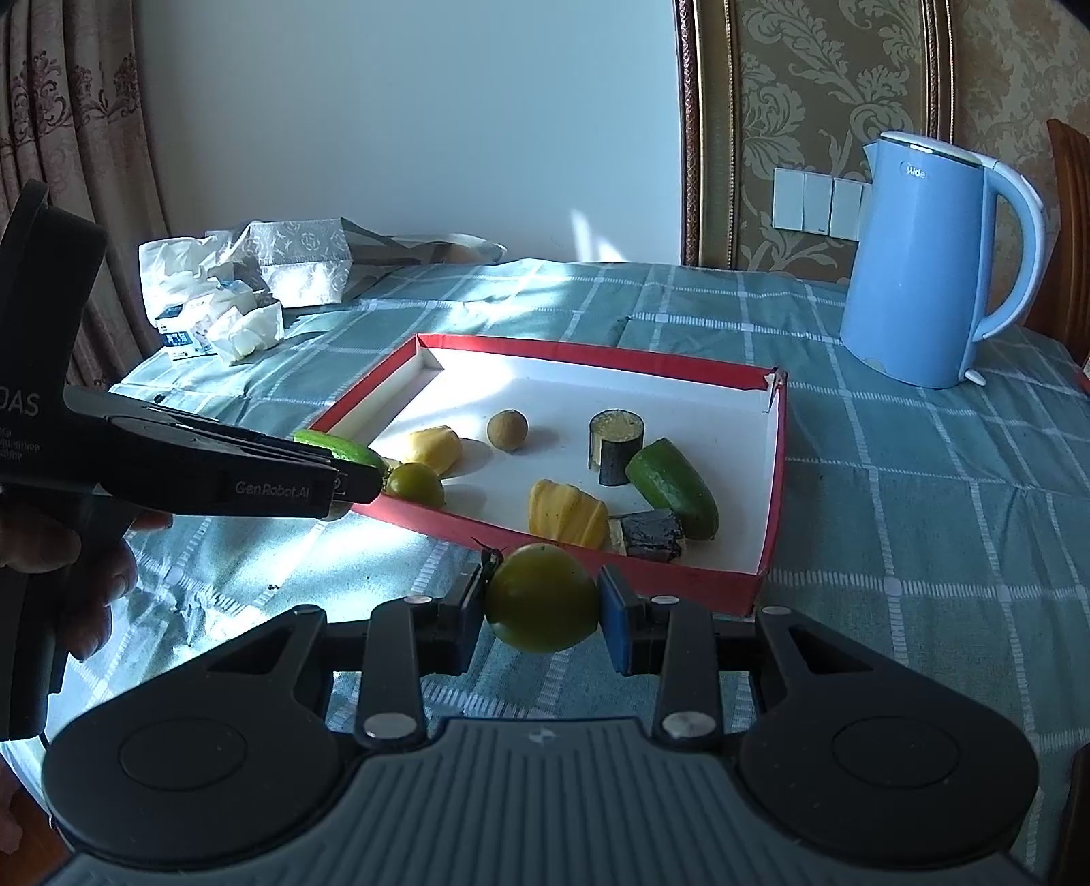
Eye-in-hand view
[request] The red-rimmed white tray at pixel (724,414) is where the green tomato at pixel (539,598) needs to go. Does it have to move closer to the camera or farther from the camera?
[reply] farther
[request] In the picture, is the blue kettle further left or further right than the red-rimmed white tray at pixel (724,414)?
[reply] right
[request] Tell me whether the blue kettle needs to go down or up in the image to reach the small cucumber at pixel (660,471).
[reply] down
